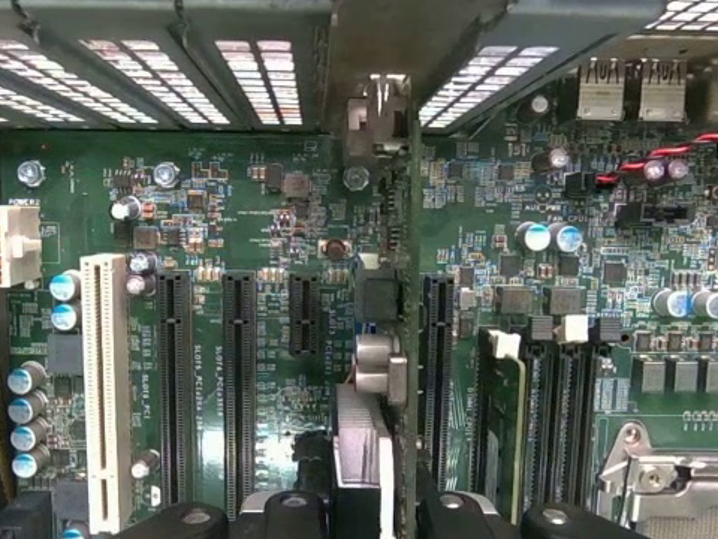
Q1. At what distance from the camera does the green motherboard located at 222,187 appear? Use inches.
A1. About 7.1 in.

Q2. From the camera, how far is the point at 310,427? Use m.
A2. Approximately 0.189 m.

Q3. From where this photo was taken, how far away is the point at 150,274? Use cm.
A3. Roughly 18.0 cm from the viewpoint.

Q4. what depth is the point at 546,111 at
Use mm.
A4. That's 179 mm.

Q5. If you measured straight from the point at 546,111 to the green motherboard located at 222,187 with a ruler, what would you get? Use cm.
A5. My estimate is 10.0 cm.

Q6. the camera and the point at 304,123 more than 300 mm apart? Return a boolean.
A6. false

